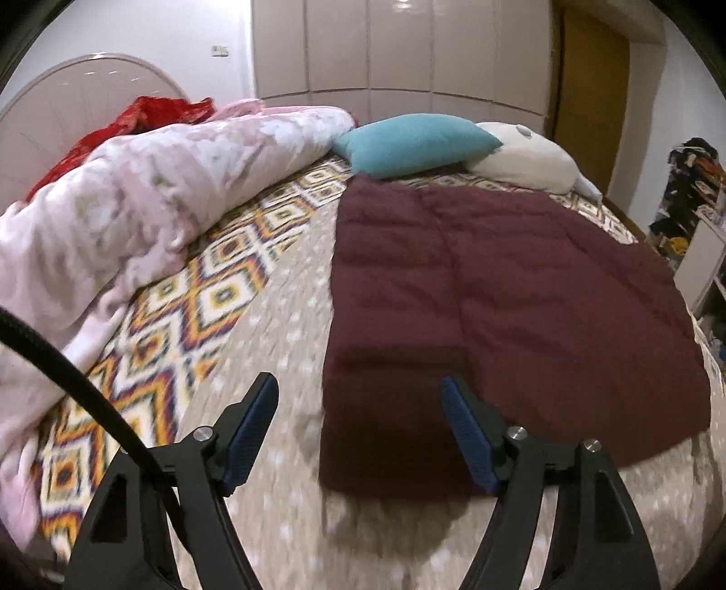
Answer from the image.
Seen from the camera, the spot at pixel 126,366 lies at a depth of 257 mm.
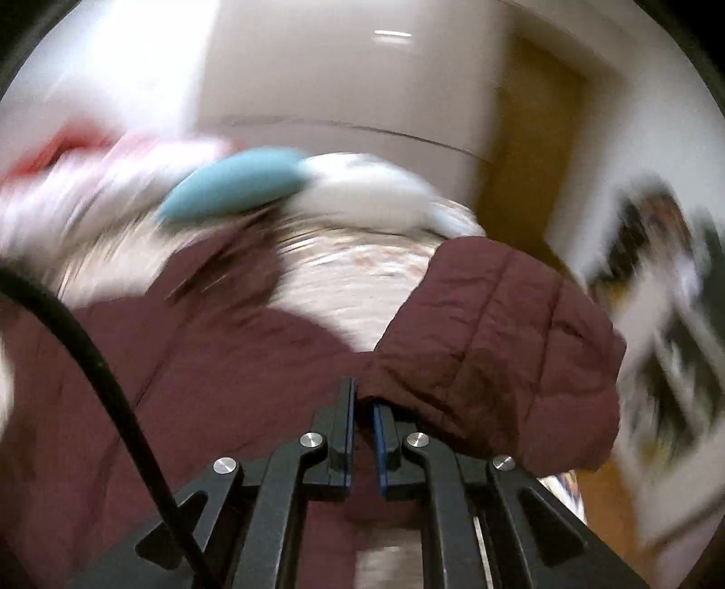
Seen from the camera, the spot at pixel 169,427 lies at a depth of 211 mm.
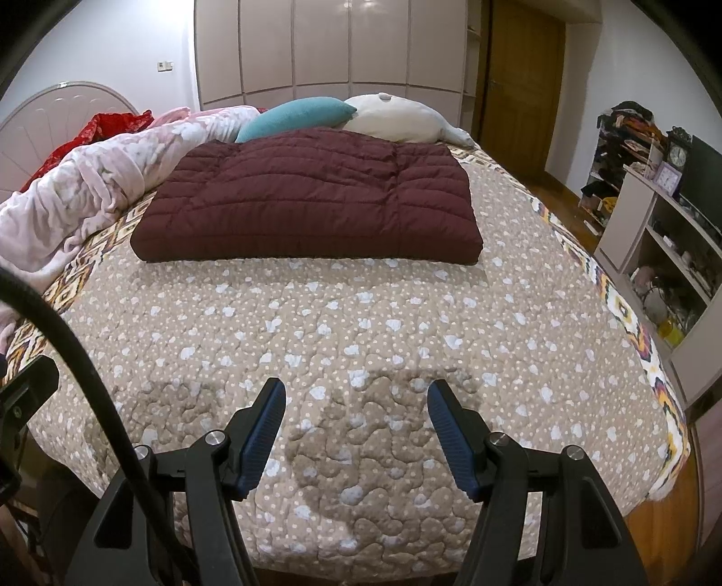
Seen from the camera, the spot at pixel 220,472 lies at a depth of 62 mm.
